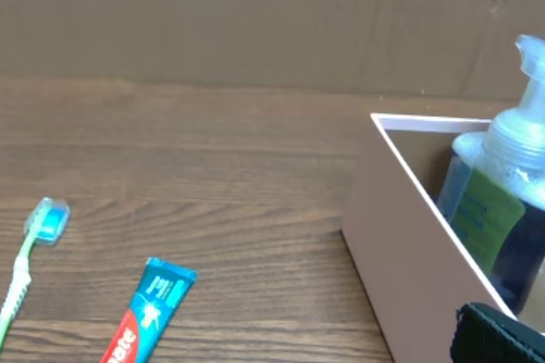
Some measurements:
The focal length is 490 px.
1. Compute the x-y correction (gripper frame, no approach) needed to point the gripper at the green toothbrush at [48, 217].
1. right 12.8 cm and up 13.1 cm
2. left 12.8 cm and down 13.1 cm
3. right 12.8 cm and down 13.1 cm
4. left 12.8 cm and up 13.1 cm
2
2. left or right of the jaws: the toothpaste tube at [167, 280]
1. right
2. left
2
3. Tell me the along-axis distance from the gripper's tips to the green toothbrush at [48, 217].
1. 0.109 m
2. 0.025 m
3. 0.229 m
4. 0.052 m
3
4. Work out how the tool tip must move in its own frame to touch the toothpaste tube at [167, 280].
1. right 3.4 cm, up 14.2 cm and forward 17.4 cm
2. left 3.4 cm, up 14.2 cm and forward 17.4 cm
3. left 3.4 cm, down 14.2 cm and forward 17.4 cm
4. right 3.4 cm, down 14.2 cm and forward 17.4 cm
3
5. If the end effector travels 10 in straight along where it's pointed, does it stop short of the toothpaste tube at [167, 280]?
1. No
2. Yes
1
